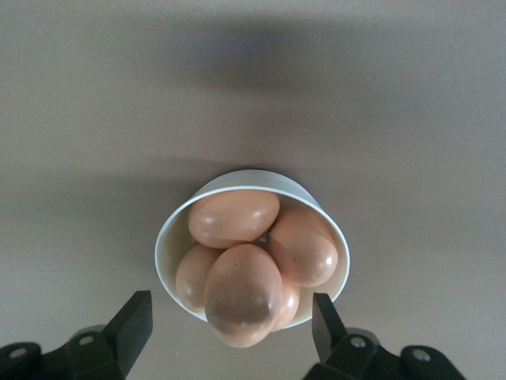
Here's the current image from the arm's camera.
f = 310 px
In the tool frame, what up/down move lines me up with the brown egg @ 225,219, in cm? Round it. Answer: 4 centimeters up
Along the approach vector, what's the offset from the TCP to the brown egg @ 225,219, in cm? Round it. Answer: 2 centimeters
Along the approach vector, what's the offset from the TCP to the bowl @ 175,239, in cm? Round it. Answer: 4 centimeters
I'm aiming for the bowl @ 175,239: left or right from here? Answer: left
